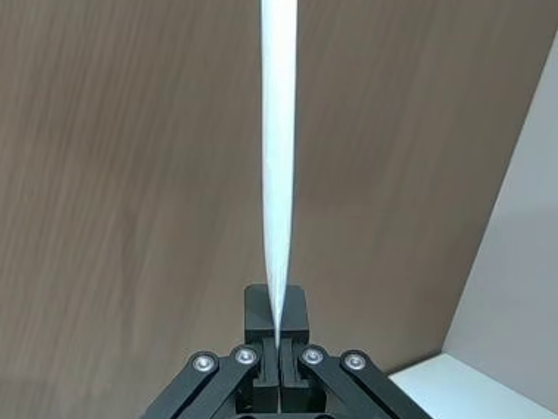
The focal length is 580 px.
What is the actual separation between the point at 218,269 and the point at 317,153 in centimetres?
10.6

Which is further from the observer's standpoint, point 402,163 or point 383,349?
point 383,349

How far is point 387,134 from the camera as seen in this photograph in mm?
458

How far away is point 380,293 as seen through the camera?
1.866 feet

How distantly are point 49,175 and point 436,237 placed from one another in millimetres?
437

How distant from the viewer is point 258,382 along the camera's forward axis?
0.153 meters

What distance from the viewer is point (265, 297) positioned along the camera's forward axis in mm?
172

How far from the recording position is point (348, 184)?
1.473 ft

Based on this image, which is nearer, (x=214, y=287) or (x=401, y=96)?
(x=214, y=287)

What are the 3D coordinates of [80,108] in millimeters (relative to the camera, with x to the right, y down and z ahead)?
(-91, -47, 259)

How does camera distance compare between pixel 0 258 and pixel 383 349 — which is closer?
pixel 0 258

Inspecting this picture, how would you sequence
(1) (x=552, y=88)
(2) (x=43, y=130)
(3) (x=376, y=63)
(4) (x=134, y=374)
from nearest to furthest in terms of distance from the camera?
1. (2) (x=43, y=130)
2. (4) (x=134, y=374)
3. (3) (x=376, y=63)
4. (1) (x=552, y=88)

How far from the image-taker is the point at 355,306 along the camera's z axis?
1.778ft

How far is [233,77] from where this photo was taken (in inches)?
12.64

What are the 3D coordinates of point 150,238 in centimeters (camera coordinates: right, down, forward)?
(-7.2, 1.6, 32.3)

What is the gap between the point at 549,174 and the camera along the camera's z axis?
62.7 centimetres

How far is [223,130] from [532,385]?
51.5cm

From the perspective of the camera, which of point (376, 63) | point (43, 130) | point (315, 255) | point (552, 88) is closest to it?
point (43, 130)

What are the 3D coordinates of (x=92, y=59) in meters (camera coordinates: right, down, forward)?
(-0.085, -0.068, 0.255)

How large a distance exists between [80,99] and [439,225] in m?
0.431

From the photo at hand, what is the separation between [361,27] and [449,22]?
0.367 feet

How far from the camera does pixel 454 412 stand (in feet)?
2.104

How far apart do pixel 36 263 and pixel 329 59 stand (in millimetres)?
218
